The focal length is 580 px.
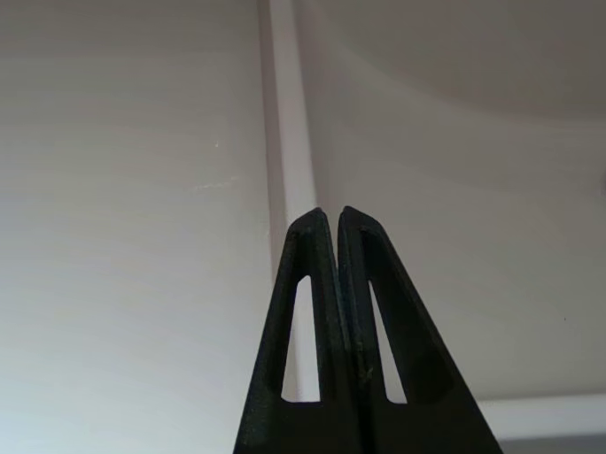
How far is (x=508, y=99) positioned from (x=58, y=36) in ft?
1.204

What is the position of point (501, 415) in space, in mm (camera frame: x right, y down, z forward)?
(77, 74, 224)

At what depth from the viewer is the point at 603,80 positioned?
48.8cm

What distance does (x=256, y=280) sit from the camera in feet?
1.022

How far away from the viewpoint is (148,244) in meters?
0.320

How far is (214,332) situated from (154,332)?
0.099 feet

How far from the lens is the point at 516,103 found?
1.622ft

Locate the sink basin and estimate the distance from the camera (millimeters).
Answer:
(510, 219), 436 millimeters

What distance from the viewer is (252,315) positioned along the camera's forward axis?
0.296 metres

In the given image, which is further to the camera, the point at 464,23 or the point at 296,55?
the point at 464,23

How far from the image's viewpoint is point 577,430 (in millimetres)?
223

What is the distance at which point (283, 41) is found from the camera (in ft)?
1.195

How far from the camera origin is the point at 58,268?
0.304 metres

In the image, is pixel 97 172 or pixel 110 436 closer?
pixel 110 436

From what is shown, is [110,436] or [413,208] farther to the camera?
[413,208]

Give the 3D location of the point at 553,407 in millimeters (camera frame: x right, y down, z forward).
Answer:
(98, 71, 226)

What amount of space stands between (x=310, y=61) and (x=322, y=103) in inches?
1.31

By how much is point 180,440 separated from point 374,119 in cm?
29.4
